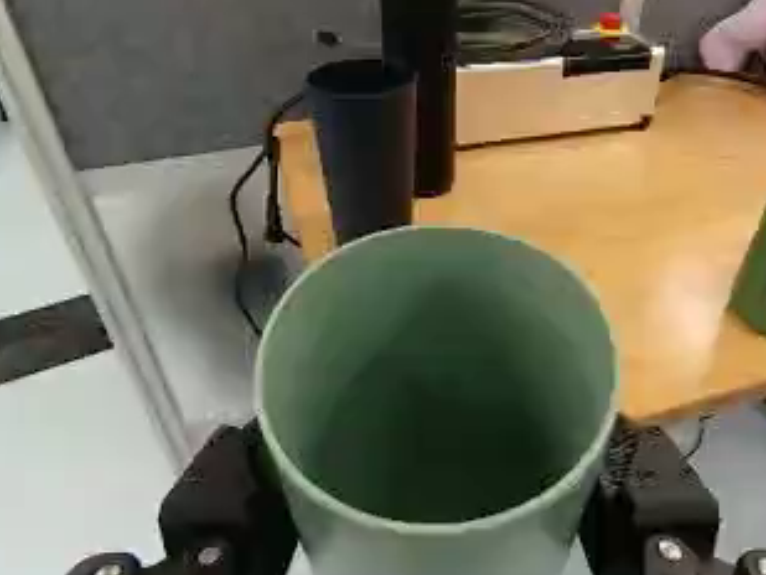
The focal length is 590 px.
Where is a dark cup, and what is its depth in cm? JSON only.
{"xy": [363, 144], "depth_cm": 46.0}
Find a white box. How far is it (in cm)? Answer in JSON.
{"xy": [556, 97], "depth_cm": 74.1}
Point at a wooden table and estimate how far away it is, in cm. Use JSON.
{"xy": [680, 206], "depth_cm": 64.5}
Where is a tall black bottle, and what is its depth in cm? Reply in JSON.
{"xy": [422, 45], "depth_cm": 55.8}
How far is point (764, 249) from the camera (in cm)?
45.2
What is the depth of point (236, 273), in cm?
97.6
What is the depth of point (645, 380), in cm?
44.5
